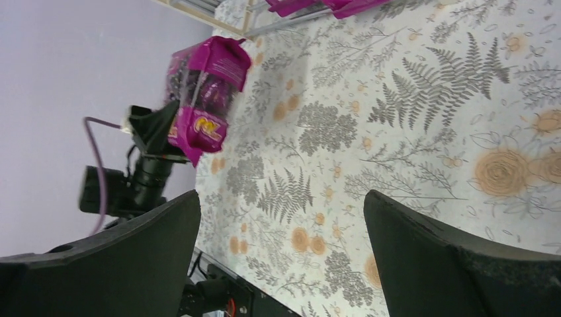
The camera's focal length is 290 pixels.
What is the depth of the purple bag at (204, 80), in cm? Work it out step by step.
Real span ≈ 16.3 cm
Edges: (183, 150), (218, 36)
Apparent span = √((218 - 183)² + (150 - 36)²) = 119 px
Depth = focal length · real span / apparent span = 290 · 16.3 / 119 = 39.7 cm
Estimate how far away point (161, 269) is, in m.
0.102
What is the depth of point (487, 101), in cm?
27.6
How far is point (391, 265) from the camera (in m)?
0.112
